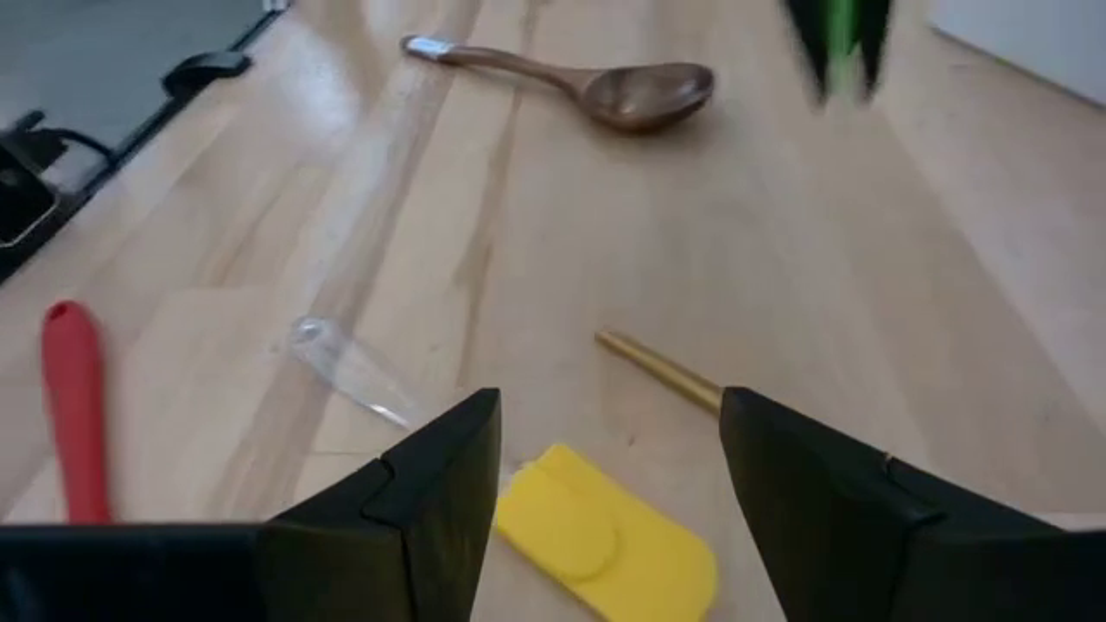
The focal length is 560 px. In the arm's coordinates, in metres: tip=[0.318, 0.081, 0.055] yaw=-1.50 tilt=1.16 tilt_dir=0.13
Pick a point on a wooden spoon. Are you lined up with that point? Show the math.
Wooden spoon: pixel (643, 97)
Going straight down, the gripper lands at: (624, 531)
Offset right in the image ≈ 0.029 m
Offset up in the image ≈ 0.213 m
Image right, in the arm's axes = (cos(yaw), sin(yaw)) = (cos(-1.50), sin(-1.50)) = (0.071, -0.997)
Image up, in the arm's axes = (-sin(yaw), cos(yaw)) = (0.997, 0.071)
Move = offset right · image right + offset up · image up = 0.029 · (0.071, -0.997) + 0.213 · (0.997, 0.071) = (0.214, -0.014) m
New position = tip + move = (0.318, 0.081) + (0.214, -0.014) = (0.532, 0.067) m
Distance to move = √(0.214² + (-0.014)²) = 0.214 m
Lined up (within 0.02 m)? 0.214 ≥ 0.02, so no
